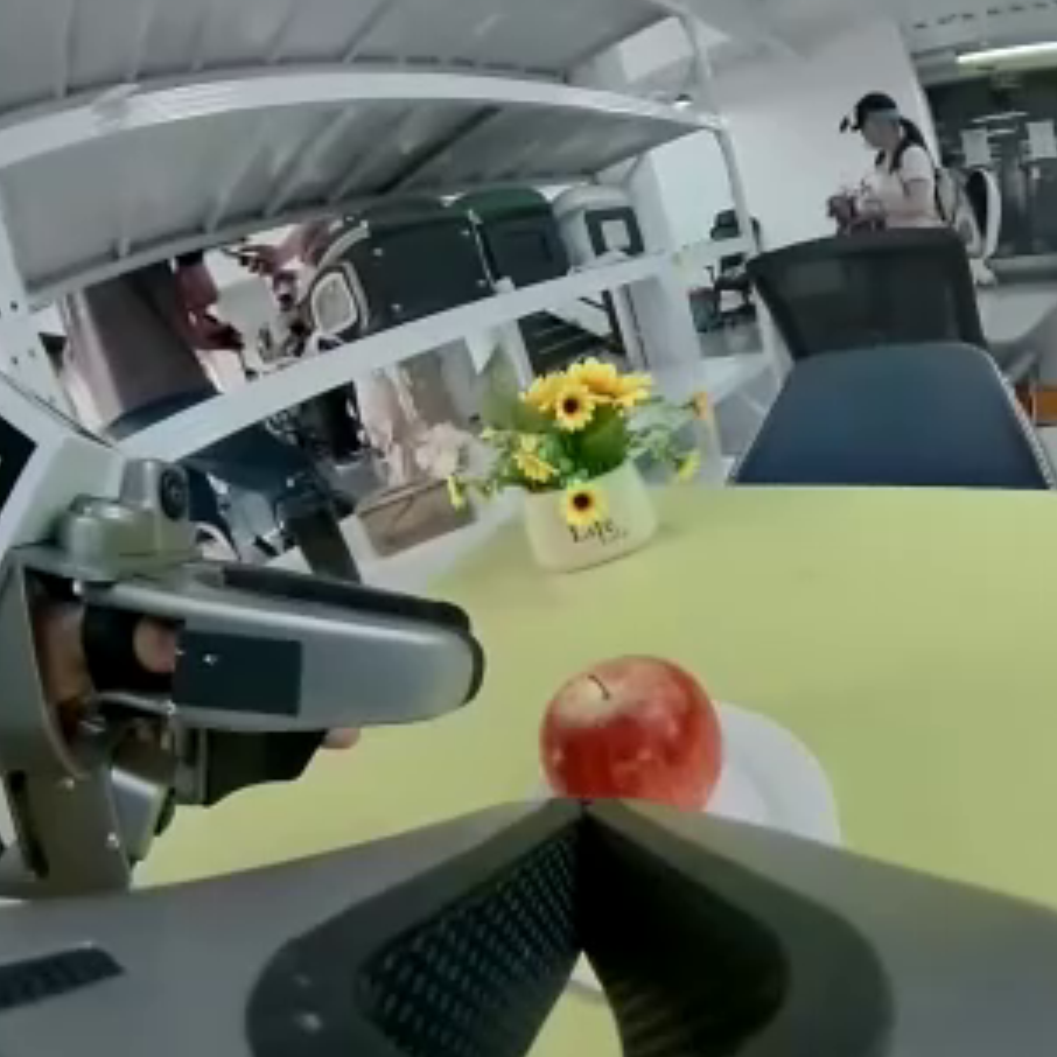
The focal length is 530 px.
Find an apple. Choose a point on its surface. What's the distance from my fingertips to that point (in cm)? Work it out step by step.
Where the fingertips would meet: pixel (545, 794), depth: about 10.7 cm
Apple: pixel (631, 726), depth: about 20.3 cm
Forward = object depth - fingertip depth = 20.3 - 10.7 = 9.6 cm
Right of the fingertips: about 2.8 cm
Down from the fingertips: about 1.9 cm
Distance = sqrt(forward^2 + right^2 + down^2) = sqrt(9.6^2 + 2.8^2 + 1.9^2) = 10.2 cm
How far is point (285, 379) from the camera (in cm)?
66.4
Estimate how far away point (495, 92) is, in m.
0.849
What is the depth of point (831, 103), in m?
3.876
